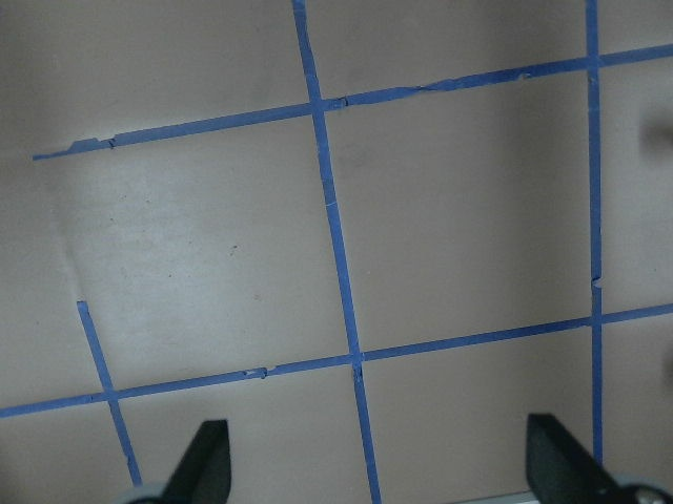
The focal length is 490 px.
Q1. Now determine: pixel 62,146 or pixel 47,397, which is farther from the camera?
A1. Pixel 47,397.

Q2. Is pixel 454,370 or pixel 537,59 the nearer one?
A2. Pixel 537,59.

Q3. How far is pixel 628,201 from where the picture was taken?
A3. 452 mm.

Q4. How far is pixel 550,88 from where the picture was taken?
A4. 421 mm.

